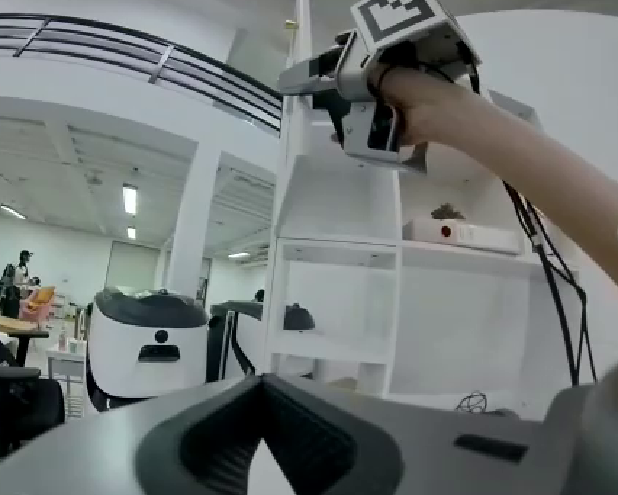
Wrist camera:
### the depth at the spot at pixel x=324, y=224? [centimetres] Answer in JSON.
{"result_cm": 75}

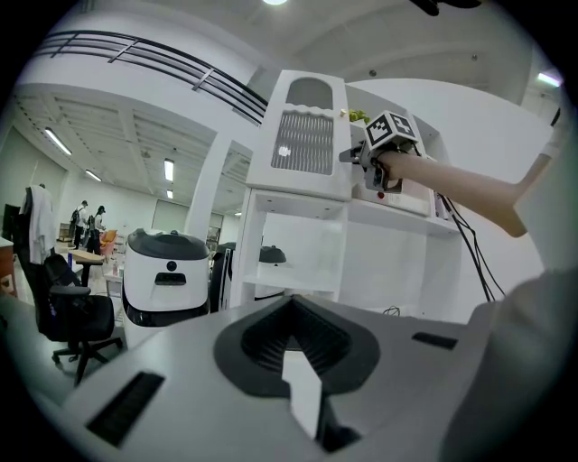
### the depth at the spot at pixel x=266, y=240? [centimetres] Answer in JSON.
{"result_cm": 168}

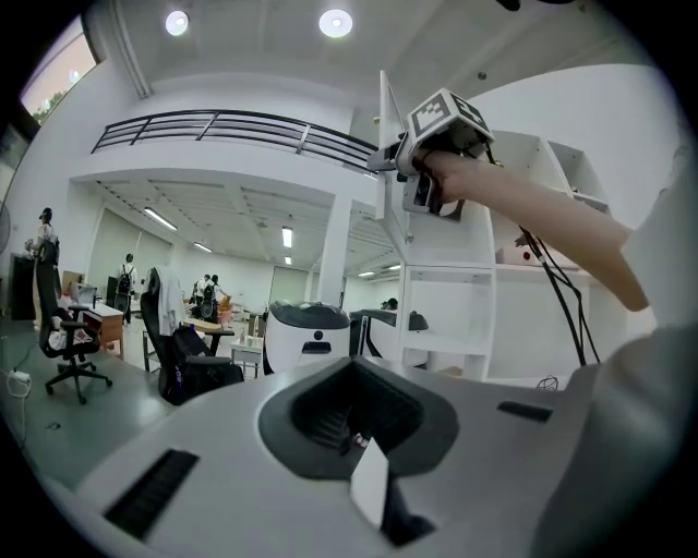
### the depth at the spot at pixel x=319, y=207? [centimetres] Answer in JSON.
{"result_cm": 257}

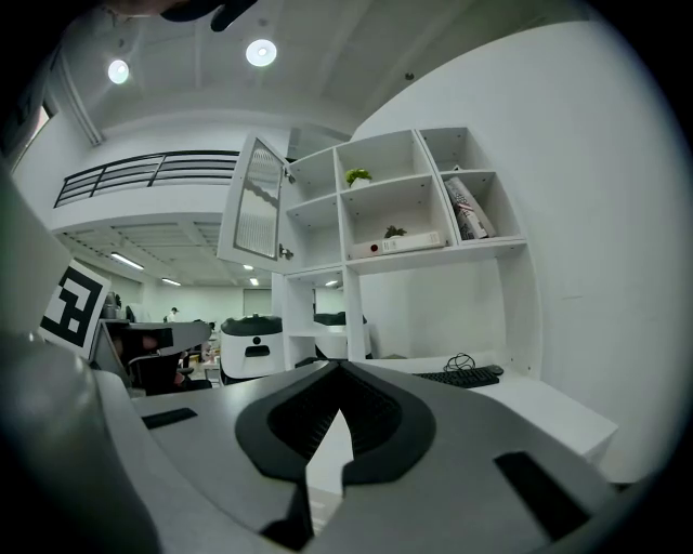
### the depth at the spot at pixel x=222, y=329? [centimetres] Answer in JSON.
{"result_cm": 99}

